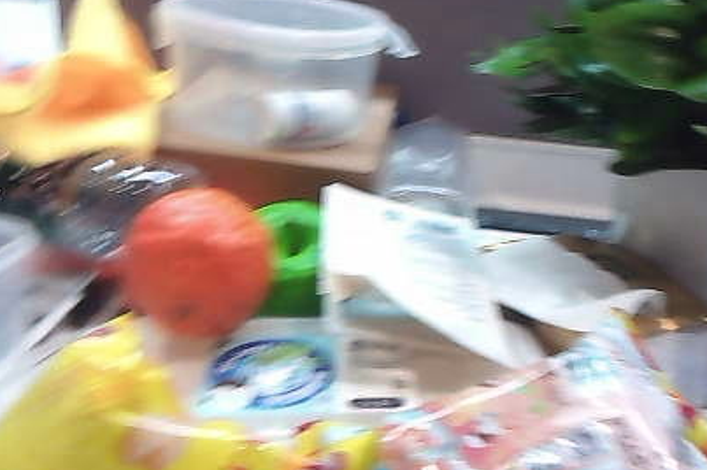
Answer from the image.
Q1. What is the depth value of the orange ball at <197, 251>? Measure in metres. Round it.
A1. about 0.39 m

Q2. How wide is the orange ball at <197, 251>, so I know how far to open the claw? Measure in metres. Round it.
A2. about 0.07 m

